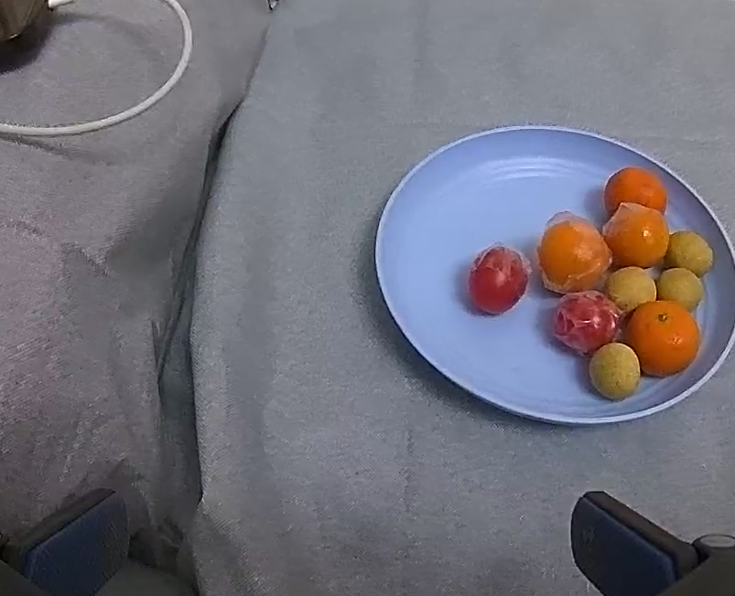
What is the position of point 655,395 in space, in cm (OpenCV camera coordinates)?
(13.9, 4.6, 30.6)

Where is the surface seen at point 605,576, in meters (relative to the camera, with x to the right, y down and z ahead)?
(0.045, 0.052, 0.116)

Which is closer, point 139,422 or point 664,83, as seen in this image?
point 139,422

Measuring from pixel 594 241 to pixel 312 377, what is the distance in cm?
15.7

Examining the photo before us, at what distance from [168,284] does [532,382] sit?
184 mm

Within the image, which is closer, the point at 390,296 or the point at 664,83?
the point at 390,296

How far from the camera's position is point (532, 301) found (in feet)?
1.143

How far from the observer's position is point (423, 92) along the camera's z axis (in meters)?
0.466

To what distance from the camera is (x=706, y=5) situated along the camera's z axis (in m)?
0.521

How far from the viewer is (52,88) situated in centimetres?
26.9

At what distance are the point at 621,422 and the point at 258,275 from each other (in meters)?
0.200

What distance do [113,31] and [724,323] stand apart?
0.342 m

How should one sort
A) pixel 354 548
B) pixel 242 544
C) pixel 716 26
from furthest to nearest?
1. pixel 716 26
2. pixel 354 548
3. pixel 242 544

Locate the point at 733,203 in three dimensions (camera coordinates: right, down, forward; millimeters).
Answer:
(234, -63, 388)

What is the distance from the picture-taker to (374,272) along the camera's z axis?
1.217ft

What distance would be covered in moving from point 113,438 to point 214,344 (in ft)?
0.249

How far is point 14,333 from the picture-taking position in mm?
218

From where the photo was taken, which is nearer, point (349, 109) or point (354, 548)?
point (354, 548)

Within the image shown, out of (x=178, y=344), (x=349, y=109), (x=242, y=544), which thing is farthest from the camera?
(x=349, y=109)

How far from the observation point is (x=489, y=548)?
28.3 cm

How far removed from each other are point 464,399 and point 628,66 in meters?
0.314

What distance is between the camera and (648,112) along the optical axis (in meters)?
0.443

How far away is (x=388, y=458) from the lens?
309mm
